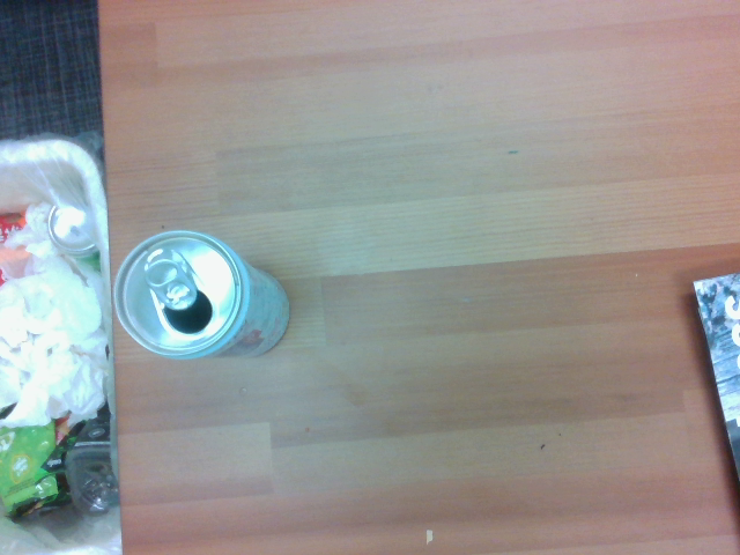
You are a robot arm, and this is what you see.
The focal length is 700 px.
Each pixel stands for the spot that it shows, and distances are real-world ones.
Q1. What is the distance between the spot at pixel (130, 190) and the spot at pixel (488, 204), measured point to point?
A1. 22.7 centimeters.

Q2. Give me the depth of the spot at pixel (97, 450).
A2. 57.7 centimeters.

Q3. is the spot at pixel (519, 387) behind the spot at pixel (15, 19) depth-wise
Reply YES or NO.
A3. NO.

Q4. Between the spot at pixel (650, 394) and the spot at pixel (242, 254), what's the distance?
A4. 26.6 centimeters.

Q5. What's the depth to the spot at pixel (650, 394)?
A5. 43.0 centimeters.

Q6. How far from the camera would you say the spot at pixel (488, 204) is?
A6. 44.2 centimeters.

